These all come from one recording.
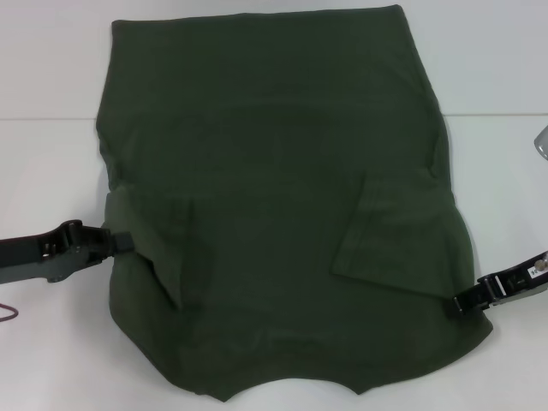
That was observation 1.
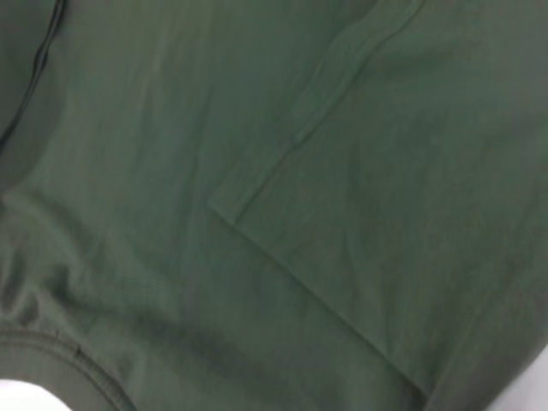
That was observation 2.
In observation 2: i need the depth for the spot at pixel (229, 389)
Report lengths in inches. 9 inches
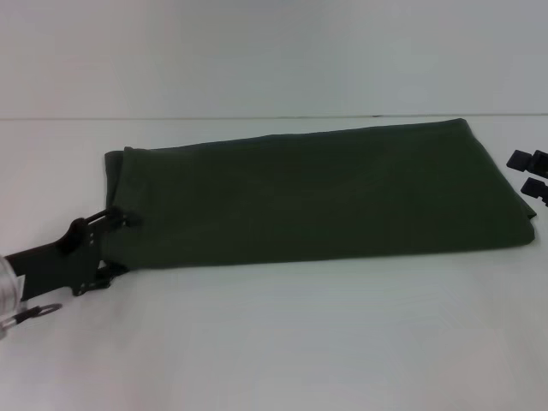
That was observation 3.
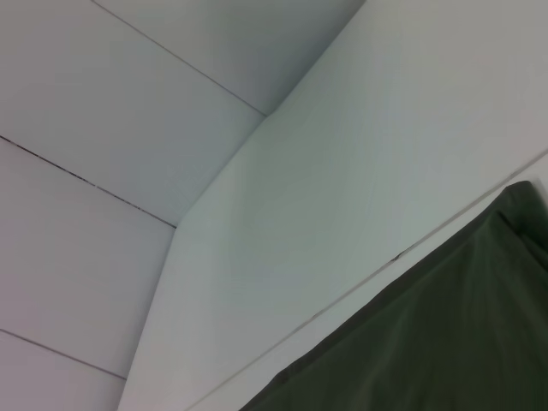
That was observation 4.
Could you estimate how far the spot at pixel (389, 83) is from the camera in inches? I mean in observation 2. 9 inches
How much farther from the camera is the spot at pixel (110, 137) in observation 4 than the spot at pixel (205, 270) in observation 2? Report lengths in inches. 33 inches
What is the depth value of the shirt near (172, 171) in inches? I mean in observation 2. 11 inches
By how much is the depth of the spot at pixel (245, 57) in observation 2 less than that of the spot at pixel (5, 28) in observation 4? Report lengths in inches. 26 inches
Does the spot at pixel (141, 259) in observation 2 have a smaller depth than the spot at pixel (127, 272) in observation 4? yes
